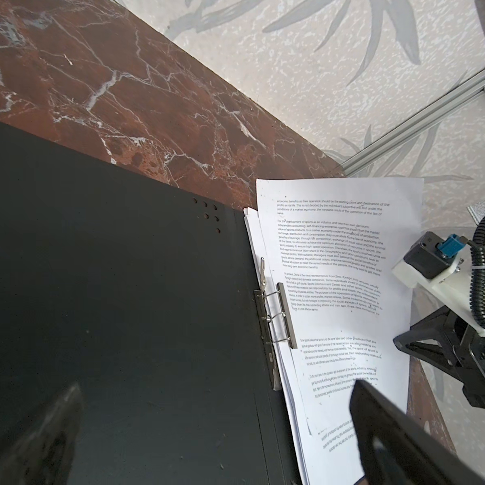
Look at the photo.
Along the gripper's forward direction, how far do the fingertips have left to the black folder at pixel (97, 281)?
A. 6.9 in B. 4.3 in C. 10.9 in D. 17.3 in
B
Is the pointing axis of your fingers within 1.7 in of the black folder at pixel (97, 281)?
A. No B. Yes
A
